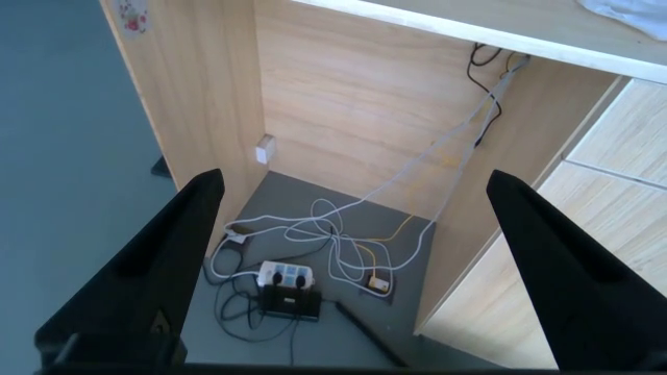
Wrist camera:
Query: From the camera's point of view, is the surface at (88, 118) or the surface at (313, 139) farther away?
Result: surface at (88, 118)
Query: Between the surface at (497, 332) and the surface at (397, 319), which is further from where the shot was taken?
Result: surface at (397, 319)
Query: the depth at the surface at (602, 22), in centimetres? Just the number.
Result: 43
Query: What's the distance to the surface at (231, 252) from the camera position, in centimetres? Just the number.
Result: 121
